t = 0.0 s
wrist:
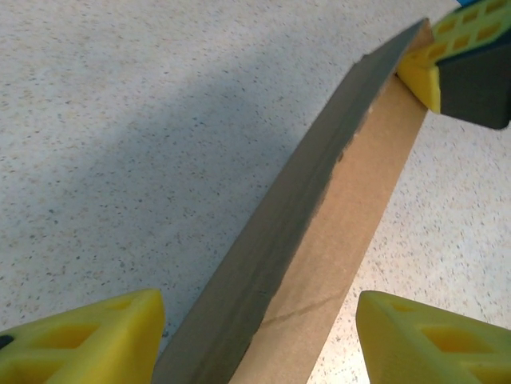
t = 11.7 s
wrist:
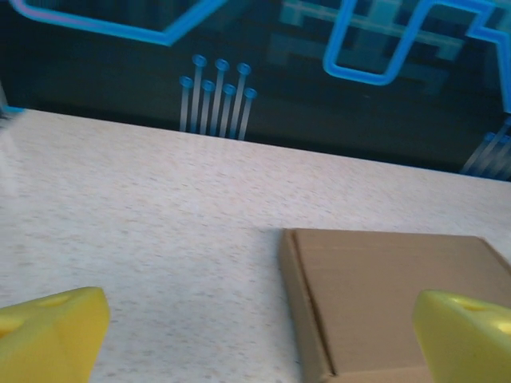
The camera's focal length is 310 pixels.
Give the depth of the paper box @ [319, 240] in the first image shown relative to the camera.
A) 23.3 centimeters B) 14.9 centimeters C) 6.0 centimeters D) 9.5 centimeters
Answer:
B) 14.9 centimeters
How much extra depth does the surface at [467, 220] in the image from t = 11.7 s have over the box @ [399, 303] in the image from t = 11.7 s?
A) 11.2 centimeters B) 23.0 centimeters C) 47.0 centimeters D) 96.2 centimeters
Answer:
B) 23.0 centimeters
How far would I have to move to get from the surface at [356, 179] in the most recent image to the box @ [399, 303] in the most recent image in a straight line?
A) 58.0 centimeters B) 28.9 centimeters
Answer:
B) 28.9 centimeters
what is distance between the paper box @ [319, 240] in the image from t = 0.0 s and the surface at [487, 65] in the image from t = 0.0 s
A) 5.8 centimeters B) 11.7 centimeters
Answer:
B) 11.7 centimeters
